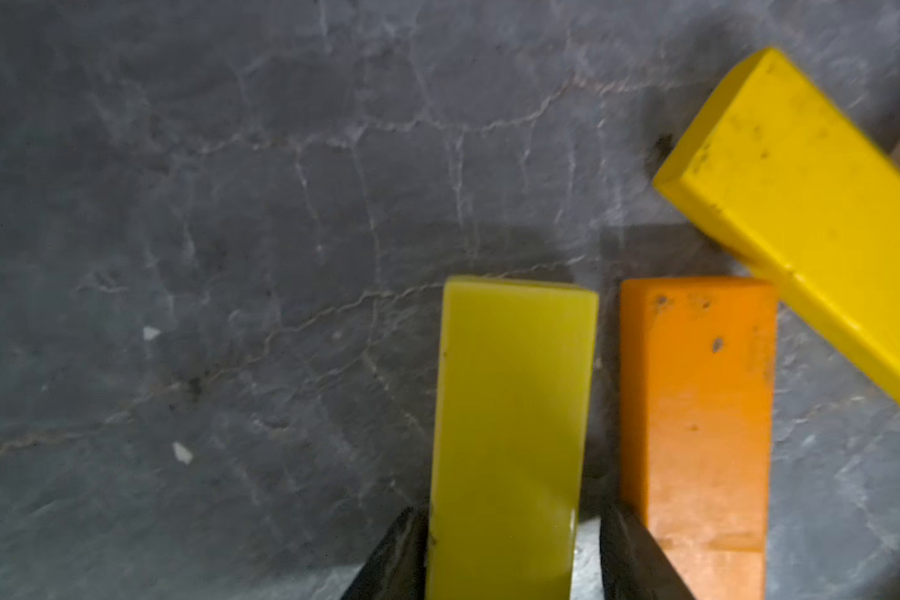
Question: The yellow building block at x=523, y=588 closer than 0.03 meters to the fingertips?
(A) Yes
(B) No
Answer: A

